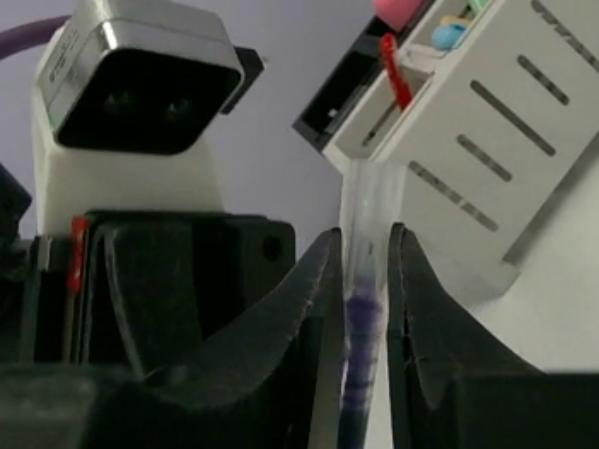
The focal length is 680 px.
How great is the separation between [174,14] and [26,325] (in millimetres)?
92

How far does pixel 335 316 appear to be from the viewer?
12.3cm

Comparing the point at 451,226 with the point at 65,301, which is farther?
the point at 451,226

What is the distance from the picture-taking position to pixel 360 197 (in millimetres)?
144

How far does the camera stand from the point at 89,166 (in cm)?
19.4

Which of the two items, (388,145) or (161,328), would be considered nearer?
(161,328)

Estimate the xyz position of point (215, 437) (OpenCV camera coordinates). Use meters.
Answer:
(-0.005, 0.014, 0.047)

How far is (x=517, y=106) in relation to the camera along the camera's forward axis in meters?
0.40

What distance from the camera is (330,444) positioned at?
11.2 cm

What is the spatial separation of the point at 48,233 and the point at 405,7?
393 millimetres

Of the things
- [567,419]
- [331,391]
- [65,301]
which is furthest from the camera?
[65,301]

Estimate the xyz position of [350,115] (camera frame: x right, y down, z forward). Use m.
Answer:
(0.039, -0.082, 0.499)

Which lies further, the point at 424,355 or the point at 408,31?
the point at 408,31

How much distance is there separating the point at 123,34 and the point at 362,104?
0.33 meters

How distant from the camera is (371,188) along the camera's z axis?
143 millimetres

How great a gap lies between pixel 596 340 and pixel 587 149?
0.15 metres

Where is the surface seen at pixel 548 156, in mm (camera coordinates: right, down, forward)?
(161, -44, 419)

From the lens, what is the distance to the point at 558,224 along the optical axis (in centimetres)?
43.4

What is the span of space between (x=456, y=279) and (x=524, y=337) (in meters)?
0.10

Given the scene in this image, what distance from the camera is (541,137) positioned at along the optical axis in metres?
0.41

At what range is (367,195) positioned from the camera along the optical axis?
144mm

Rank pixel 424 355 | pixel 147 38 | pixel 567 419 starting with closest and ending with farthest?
pixel 567 419
pixel 424 355
pixel 147 38

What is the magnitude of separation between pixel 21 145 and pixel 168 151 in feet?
1.58
